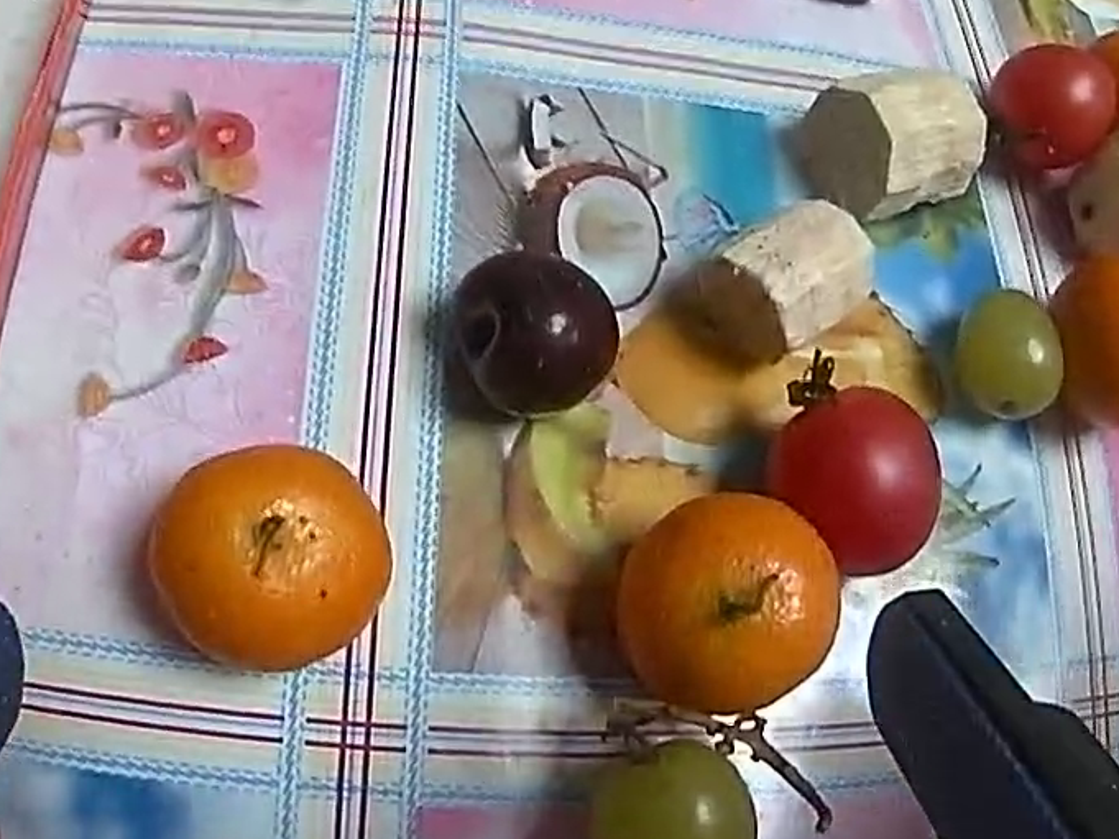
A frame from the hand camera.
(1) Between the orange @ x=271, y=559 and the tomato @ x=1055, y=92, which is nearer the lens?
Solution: The orange.
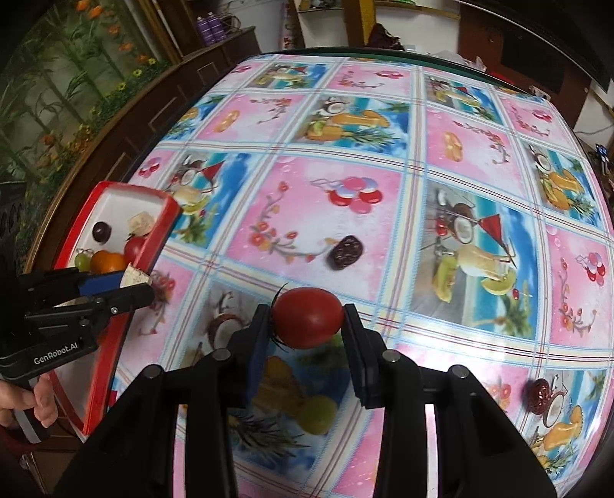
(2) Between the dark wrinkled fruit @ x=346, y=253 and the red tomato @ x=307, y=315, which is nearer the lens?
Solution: The red tomato.
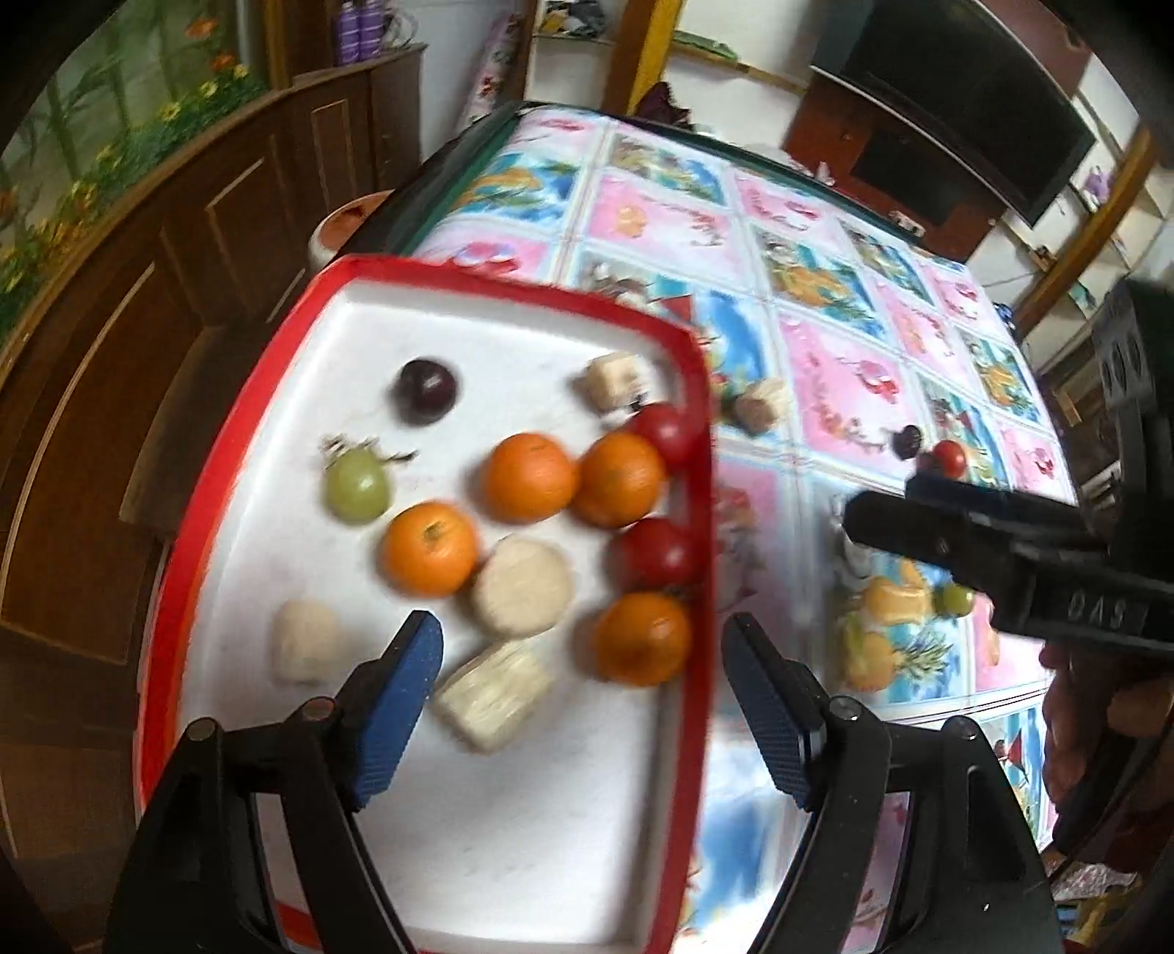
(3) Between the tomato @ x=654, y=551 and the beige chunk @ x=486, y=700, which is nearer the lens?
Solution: The beige chunk.
